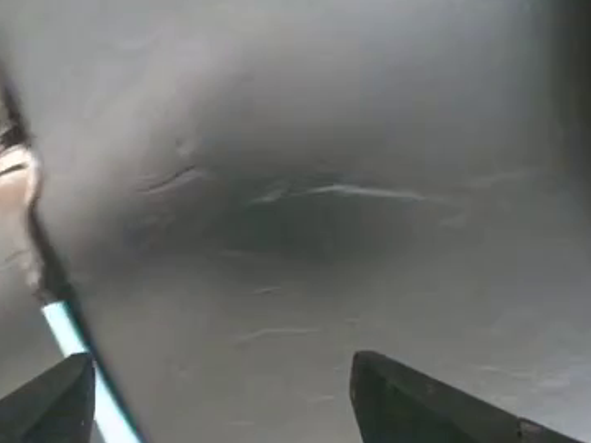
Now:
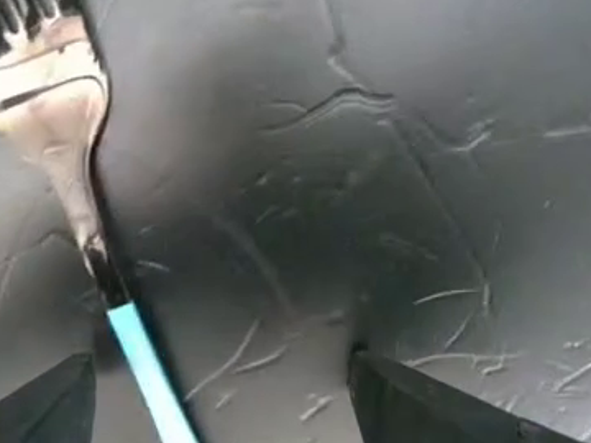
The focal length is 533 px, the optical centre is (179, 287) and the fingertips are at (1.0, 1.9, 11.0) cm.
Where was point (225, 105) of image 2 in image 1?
[115, 178]
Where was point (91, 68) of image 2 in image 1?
[25, 158]
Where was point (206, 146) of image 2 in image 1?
[105, 202]
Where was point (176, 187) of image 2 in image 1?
[89, 226]
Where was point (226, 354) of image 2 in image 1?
[141, 342]
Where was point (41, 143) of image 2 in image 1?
out of view
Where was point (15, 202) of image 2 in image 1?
out of view
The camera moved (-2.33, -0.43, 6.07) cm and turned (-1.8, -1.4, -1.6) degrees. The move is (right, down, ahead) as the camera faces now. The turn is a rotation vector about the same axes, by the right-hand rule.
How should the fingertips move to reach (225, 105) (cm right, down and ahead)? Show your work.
In image 1: (115, 178)
Lens distortion: small
With the camera's turn undone = (115, 178) rotated by (1.8, 1.4, 1.6) degrees = (131, 159)
Parallax in x = 131 - 225 = -94 px
Pixels from centre = 131 - 179 = -48 px
Depth = (focal length * move right - pixels from centre * move ahead) / parallax = (533 * (-2.33) - (-48) * 6.07) / (-94) = (-1241.89 - (-291.36)) / (-94) = -950.53 / (-94) = 10.1 cm
Right of the camera = (x - centre x) * depth / focal length = (225 - 179) * 10.1 / 533 = 0.9 cm
Down from the camera = (y - centre y) * depth / focal length = (105 - 287) * 10.1 / 533 = -3.4 cm
From the fingertips = (right, down, depth) - fingertips = (0.9, -3.4, 10.1) - (1.0, 1.9, 11.0) = (-0.1, -5.3, -0.9) cm
Is that point where the fingertips would close? no
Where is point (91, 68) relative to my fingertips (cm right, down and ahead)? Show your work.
In image 1: (25, 158)
Lens distortion: small
With the camera's turn undone = (25, 158) rotated by (1.8, 1.4, 1.6) degrees = (42, 137)
Parallax in y = 137 - 68 = 69 px
Pixels from centre = 137 - 287 = -150 px
Depth = (focal length * move down - pixels from centre * move ahead) / parallax = (533 * (-0.43) - (-150) * 6.07) / 69 = (-229.19 - (-910.5)) / 69 = 681.31 / 69 = 9.9 cm
Right of the camera = (x - centre x) * depth / focal length = (91 - 179) * 9.9 / 533 = -1.6 cm
Down from the camera = (y - centre y) * depth / focal length = (68 - 287) * 9.9 / 533 = -4.1 cm
From the fingertips = (right, down, depth) - fingertips = (-1.6, -4.1, 9.9) - (1.0, 1.9, 11.0) = (-2.6, -6.0, -1.1) cm
Is that point where the fingertips would close? no
